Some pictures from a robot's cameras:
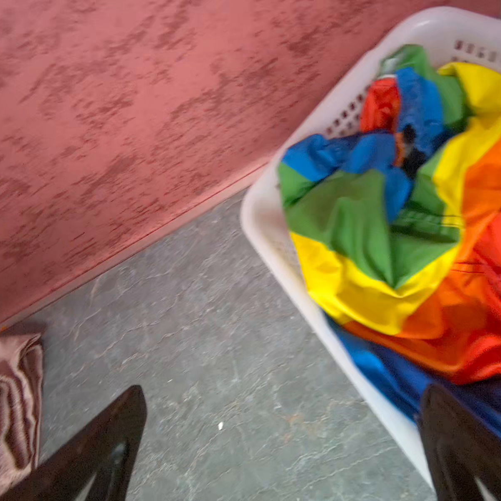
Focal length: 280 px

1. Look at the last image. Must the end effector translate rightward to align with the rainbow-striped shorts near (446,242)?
yes
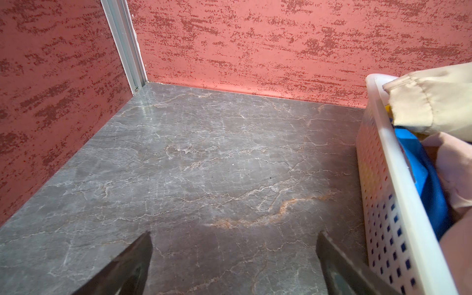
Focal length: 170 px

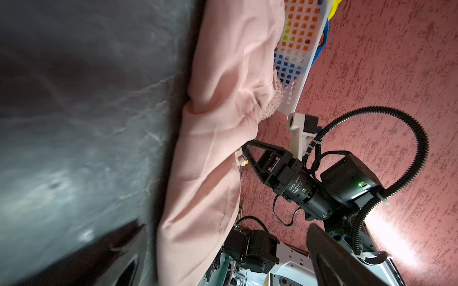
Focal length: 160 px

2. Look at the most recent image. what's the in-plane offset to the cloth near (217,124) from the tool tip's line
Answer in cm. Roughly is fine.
left 1; up 5
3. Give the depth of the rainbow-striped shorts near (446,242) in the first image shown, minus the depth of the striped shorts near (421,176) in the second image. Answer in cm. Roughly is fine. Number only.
9
